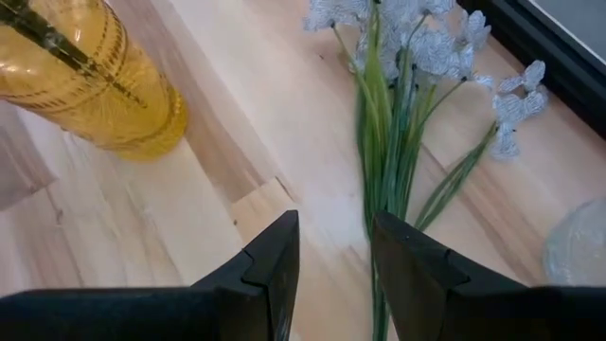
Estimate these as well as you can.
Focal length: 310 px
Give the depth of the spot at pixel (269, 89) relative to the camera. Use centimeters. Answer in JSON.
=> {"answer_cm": 22.2}
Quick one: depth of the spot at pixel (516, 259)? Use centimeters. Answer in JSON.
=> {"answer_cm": 17.4}
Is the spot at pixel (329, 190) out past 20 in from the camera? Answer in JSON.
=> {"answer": false}
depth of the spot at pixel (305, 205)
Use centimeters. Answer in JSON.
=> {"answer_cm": 19.5}
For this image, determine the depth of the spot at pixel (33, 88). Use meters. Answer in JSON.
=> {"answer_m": 0.130}
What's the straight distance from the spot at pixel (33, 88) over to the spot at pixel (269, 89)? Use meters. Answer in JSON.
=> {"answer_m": 0.132}
